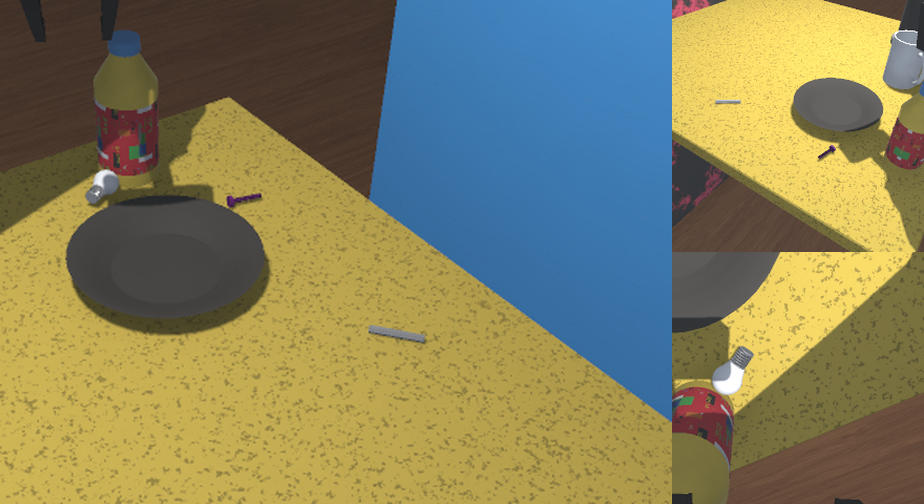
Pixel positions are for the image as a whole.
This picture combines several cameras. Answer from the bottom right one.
depth to the bulb at (732,372): 10.2 inches
more remote of the bottle at (685,456) and the point at (712,341): The point at (712,341)
the point at (807,286) observed depth: 10.5 inches
the point at (816,274) depth value: 10.4 inches
range to the point at (790,345): 11.1 inches
depth of the point at (921,438): 55.1 inches
real distance the bottle at (685,456) to the bulb at (732,372): 3.7 inches
